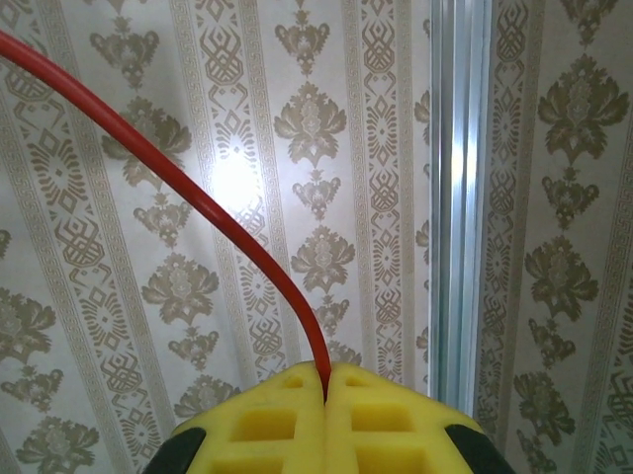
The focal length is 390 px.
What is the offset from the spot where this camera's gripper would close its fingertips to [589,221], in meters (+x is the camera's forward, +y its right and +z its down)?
(0.191, 0.200, -0.047)

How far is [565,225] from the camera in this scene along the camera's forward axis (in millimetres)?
304

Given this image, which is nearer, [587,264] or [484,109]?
[587,264]

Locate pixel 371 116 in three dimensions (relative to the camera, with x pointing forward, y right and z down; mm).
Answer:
(369, 50, -116)

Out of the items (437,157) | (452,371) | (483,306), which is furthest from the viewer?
(452,371)

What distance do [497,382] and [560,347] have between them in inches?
4.43

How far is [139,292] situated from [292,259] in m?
0.144

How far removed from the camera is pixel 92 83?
29.2 cm

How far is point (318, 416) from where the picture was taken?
0.067 meters

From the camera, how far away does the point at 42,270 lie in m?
0.319

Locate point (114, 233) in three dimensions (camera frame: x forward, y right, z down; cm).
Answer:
(32.8, -17.5, -0.3)

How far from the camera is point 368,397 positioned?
73mm

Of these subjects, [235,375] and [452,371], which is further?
[452,371]

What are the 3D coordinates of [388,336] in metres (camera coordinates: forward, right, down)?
(0.454, 0.081, 0.117)

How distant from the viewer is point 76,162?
0.304 meters

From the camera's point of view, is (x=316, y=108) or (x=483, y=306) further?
(x=483, y=306)

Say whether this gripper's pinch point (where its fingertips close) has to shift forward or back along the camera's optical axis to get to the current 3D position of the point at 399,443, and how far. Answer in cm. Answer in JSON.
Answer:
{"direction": "back", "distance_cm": 3.4}

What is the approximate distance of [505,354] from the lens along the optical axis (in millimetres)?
401

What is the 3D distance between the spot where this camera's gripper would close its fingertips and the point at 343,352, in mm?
362

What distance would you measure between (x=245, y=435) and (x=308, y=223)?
0.317 metres

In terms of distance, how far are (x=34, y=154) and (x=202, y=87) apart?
0.455 feet

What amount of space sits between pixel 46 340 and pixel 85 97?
359mm

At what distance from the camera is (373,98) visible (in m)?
0.364

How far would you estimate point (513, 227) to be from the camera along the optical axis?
1.170ft

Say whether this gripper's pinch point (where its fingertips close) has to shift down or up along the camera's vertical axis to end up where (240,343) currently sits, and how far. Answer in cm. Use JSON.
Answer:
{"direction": "down", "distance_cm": 7.4}

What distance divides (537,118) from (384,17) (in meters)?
0.160

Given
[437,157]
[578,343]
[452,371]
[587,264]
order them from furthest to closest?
[452,371]
[437,157]
[578,343]
[587,264]
